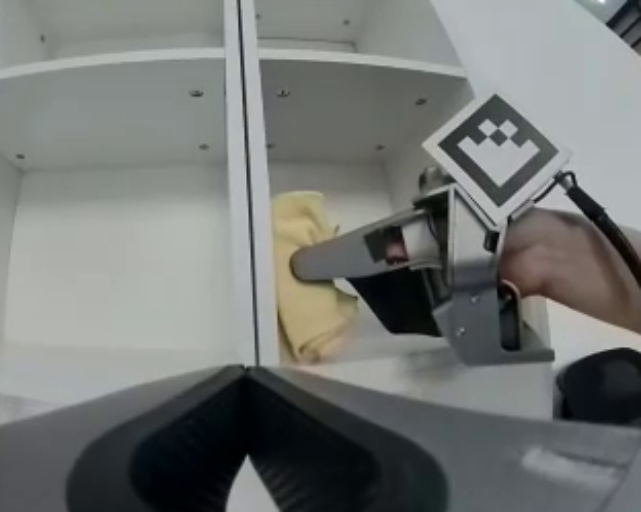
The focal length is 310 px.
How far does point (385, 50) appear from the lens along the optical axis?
1.600 ft

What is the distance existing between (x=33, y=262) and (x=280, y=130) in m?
0.449

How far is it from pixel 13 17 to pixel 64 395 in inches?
23.83

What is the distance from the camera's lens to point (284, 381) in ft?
0.325

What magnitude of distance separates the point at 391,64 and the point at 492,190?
0.729 ft

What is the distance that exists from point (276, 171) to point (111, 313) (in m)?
0.351

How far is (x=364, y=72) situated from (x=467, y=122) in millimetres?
187

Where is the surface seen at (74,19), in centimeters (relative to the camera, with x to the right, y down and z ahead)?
(-44.3, -44.7, 35.8)

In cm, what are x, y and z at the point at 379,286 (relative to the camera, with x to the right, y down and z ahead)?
(4.4, 2.3, 23.7)

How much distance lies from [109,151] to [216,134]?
17.3 centimetres

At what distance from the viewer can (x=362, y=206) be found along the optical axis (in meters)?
0.540

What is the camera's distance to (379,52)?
1.664 ft

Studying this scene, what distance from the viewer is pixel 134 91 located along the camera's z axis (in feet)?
0.884

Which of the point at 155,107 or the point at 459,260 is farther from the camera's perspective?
the point at 155,107

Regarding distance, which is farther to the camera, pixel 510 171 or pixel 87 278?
pixel 87 278

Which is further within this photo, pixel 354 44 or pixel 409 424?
pixel 354 44

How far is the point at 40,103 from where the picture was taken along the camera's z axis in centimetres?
23.9

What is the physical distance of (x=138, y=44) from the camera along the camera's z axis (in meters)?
0.448

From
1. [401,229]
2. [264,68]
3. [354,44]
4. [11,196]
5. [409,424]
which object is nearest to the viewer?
[409,424]

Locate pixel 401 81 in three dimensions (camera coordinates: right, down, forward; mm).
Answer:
(103, -200, 335)

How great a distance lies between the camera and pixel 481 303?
0.603 feet

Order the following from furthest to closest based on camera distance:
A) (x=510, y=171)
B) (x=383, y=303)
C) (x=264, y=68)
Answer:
(x=264, y=68)
(x=383, y=303)
(x=510, y=171)

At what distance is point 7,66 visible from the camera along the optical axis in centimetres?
27.7
